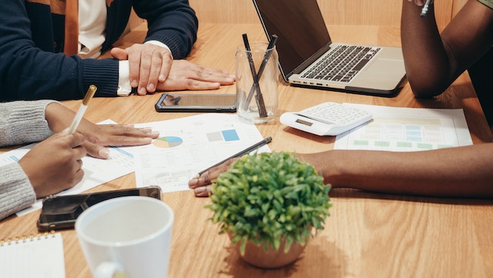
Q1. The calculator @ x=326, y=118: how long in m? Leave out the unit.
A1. 0.16

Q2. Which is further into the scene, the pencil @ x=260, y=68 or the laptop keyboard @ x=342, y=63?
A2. laptop keyboard

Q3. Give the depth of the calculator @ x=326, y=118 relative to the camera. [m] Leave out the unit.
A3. 1.44

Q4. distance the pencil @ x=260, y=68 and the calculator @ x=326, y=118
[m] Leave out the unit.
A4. 0.17

